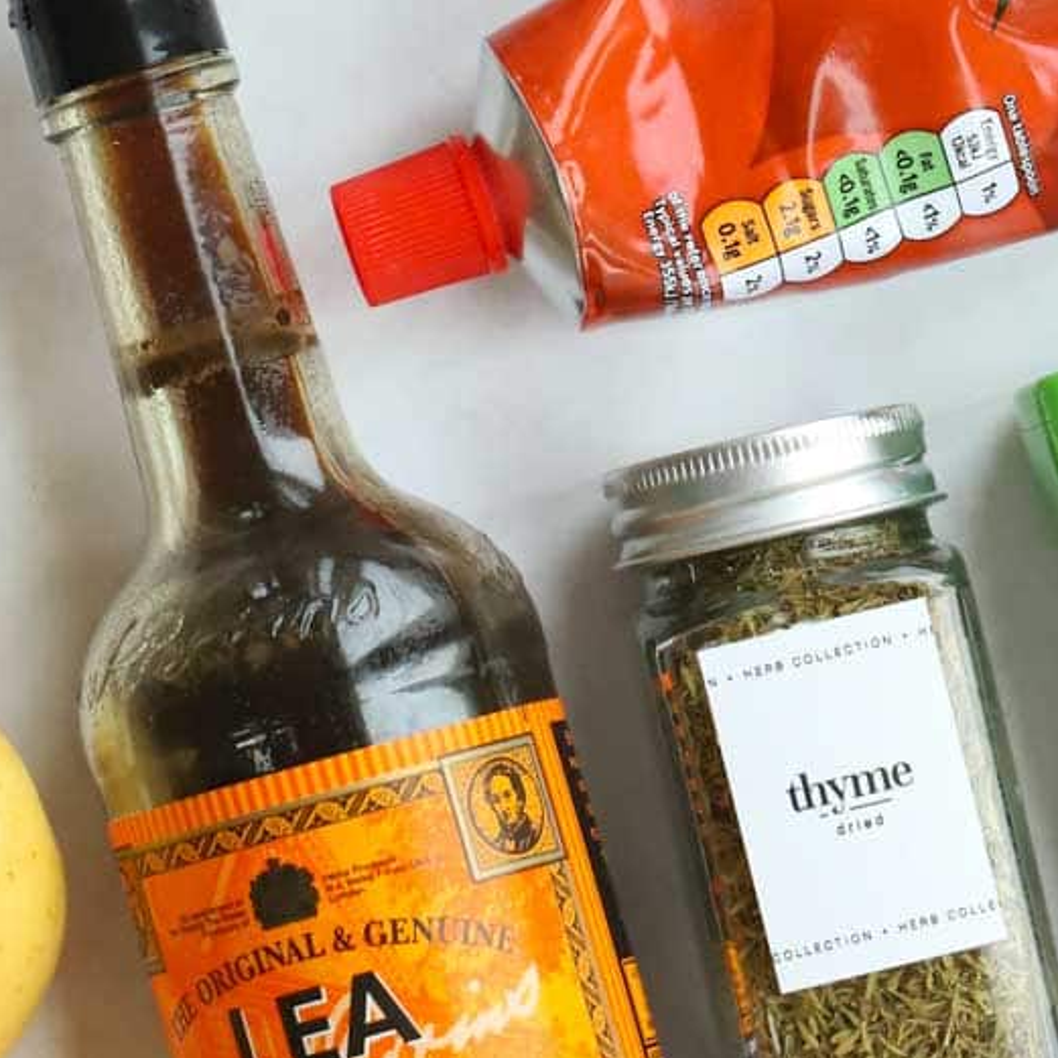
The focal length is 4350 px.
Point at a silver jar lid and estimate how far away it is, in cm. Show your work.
Location: (772, 486)
Edges: (610, 522), (924, 447)
Size in the image = √((924 − 610)² + (522 − 447)²) = 323 px
Physical size ≈ 3.7 cm
Depth = focal length × physical size ÷ size in the image = 4350 × 3.7 ÷ 323 = 49.8 cm
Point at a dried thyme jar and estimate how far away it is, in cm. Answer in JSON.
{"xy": [860, 833], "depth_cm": 49.0}
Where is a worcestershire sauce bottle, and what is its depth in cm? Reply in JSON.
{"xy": [360, 878], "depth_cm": 48.1}
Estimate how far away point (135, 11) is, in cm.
48.8
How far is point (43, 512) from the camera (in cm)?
53.5
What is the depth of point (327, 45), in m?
0.537
